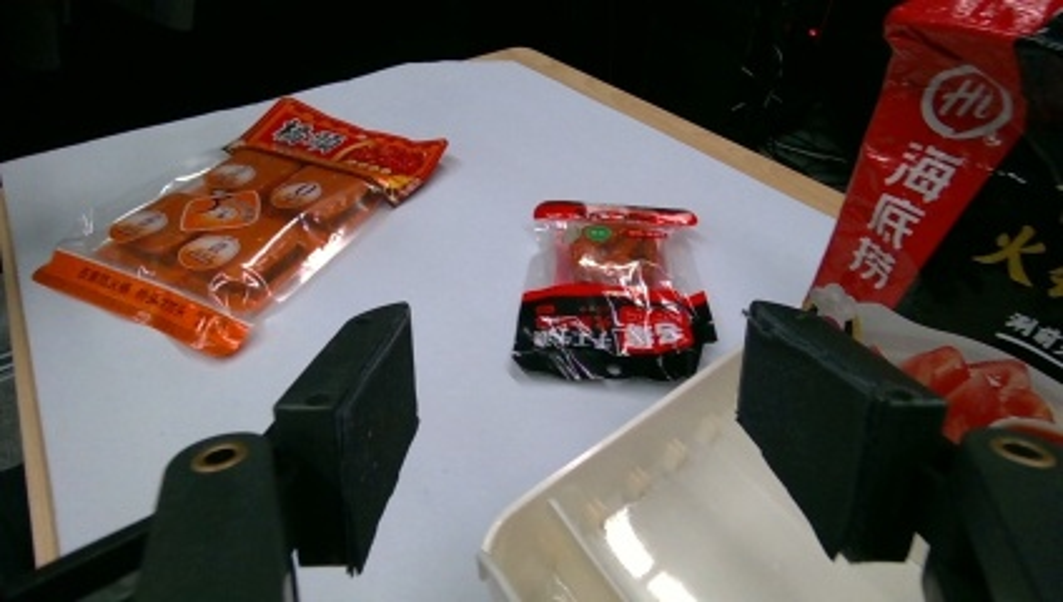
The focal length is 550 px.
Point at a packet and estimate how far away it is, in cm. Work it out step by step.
Pixel: (615, 319)
Endpoints: (527, 287), (704, 300)
Span in pixels = √((704 - 527)² + (300 - 287)²) = 177 px
Real span ≈ 11.2 cm
Depth = focal length × real span / span in pixels = 550 × 11.2 / 177 = 34.8 cm
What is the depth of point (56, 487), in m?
0.259
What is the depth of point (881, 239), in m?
0.215
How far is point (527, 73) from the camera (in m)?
0.629
